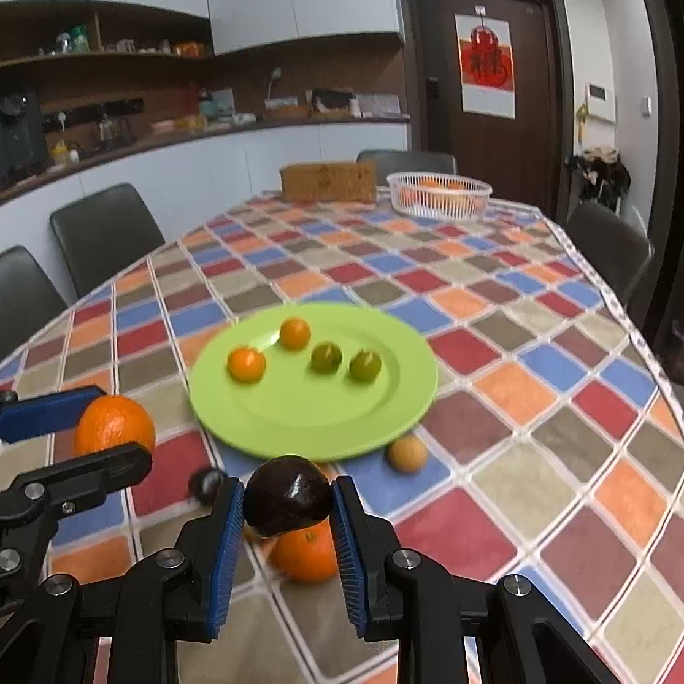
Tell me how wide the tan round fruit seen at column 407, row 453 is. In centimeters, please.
Around 2.8 centimeters, I'd say.

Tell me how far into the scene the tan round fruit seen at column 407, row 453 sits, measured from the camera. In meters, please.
Maybe 0.246 meters.

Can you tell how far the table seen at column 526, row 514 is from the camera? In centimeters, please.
Depth: 21.1 centimeters.

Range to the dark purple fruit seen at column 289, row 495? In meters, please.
I'd estimate 0.111 meters.

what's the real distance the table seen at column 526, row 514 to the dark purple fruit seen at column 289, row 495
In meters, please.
Just about 0.199 meters.

